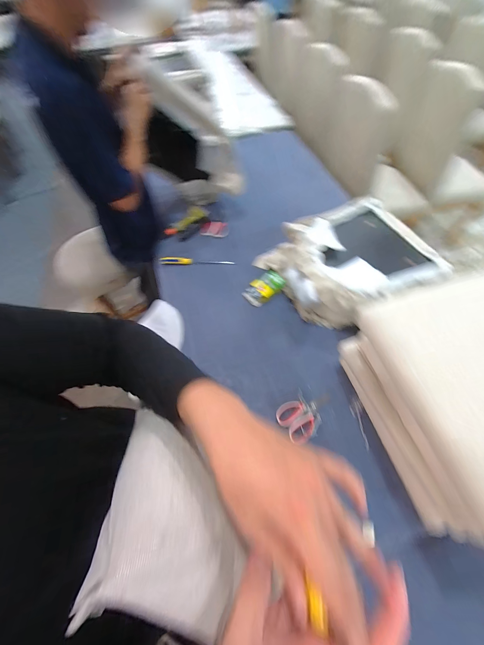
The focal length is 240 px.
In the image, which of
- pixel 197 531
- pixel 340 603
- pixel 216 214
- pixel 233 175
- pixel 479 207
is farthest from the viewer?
pixel 479 207

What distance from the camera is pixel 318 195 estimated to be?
1.308 metres

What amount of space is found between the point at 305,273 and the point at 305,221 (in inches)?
9.60

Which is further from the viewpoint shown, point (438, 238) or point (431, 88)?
point (438, 238)

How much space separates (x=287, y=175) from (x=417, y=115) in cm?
73.2

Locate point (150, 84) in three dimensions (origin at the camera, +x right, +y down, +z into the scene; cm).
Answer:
(-29.3, -75.8, 76.9)

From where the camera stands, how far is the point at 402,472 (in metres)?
0.601

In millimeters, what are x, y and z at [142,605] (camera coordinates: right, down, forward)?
(-71, 203, 174)

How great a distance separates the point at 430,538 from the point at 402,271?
28.54 inches

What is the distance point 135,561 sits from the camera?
6.81 inches

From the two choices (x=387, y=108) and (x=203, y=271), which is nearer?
(x=203, y=271)

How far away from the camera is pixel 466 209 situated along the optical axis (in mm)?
1811

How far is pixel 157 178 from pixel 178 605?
140.1cm

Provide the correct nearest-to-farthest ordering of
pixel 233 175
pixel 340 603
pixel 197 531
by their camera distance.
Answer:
pixel 340 603, pixel 197 531, pixel 233 175

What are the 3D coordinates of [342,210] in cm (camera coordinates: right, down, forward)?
(39.8, -44.6, 96.0)

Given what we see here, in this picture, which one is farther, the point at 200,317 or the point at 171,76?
the point at 171,76

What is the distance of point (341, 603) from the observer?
0.523ft

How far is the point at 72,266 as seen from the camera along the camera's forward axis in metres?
1.418

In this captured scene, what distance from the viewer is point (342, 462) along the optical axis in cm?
24.4

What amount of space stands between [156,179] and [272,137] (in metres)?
0.698

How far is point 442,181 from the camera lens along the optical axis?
149.7 centimetres

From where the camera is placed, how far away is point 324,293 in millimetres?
797

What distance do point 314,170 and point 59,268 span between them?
159.4 cm
